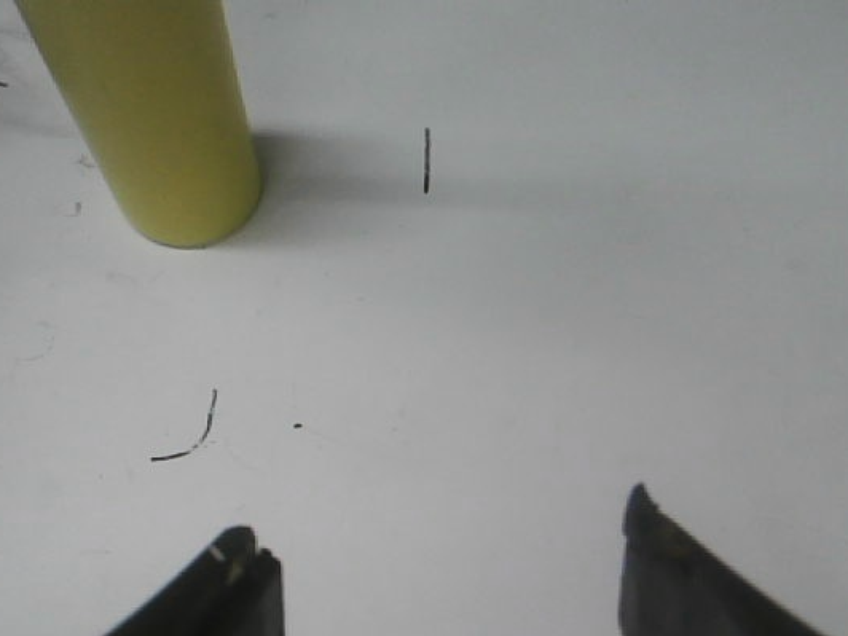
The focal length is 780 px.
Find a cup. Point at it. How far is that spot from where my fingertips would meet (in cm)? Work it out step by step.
Where the fingertips would meet: at (452, 579), depth: about 11.7 cm
Cup: at (141, 67), depth: about 25.1 cm
Forward = object depth - fingertip depth = 25.1 - 11.7 = 13.4 cm
Right of the fingertips: about -9.5 cm
Down from the fingertips: about -12.6 cm
Straight-line distance = sqrt(forward^2 + right^2 + down^2) = sqrt(13.4^2 + (-9.5)^2 + (-12.6)^2) = 20.7 cm
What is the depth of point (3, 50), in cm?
38.6
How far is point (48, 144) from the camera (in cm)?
36.4
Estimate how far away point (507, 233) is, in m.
0.359
